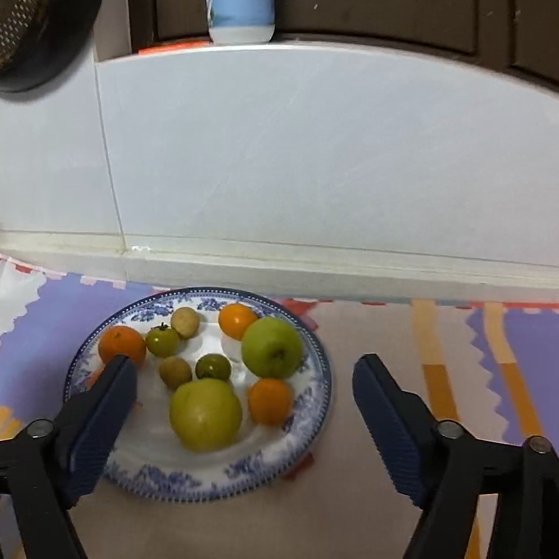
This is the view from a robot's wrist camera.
Operator: How wide should I open the fingers to get around the smaller orange at (269, 397), in inches? Tell me briefly.
Robot: 1.3 inches wide.
Operator: What depth does the camera see the blue-patterned white plate at, in inches? Tell me briefly.
Robot: It's roughly 8.0 inches from the lens.
Operator: What distance separates the large yellow-green fruit at (206, 412) from the smaller orange at (269, 397), in inches? Tell me briefly.
Robot: The distance is about 1.9 inches.
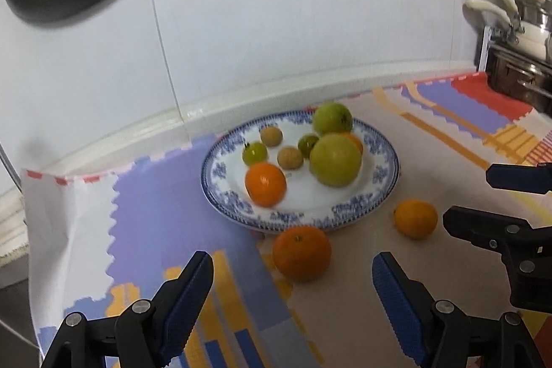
Operator: How wide should I open the fingers to get around the green apple at (334, 156), in inches? Tell me briefly.
Robot: 1.9 inches wide.
Operator: What depth does the camera see the blue-and-white plate at, in inches? Tell me briefly.
Robot: It's roughly 9.4 inches from the lens.
Operator: What distance separates the small brown round fruit at (289, 158) from the blue-and-white plate at (313, 204), in inches? Tell me briefly.
Robot: The distance is about 2.4 inches.
